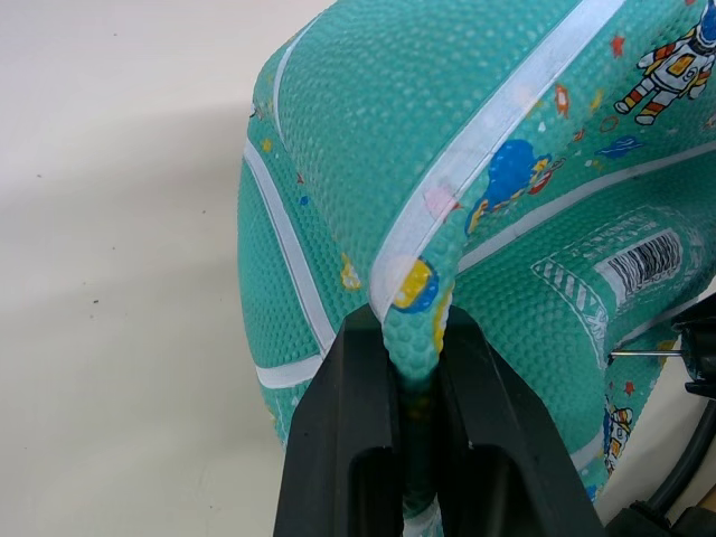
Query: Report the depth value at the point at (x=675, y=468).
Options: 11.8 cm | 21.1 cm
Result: 21.1 cm
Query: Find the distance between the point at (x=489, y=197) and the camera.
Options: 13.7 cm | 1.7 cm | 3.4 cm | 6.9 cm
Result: 6.9 cm
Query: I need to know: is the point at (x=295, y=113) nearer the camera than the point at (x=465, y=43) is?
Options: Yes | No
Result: No
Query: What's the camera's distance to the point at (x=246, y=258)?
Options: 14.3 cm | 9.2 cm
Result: 14.3 cm
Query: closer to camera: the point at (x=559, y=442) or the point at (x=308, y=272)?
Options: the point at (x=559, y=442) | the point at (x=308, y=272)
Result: the point at (x=559, y=442)
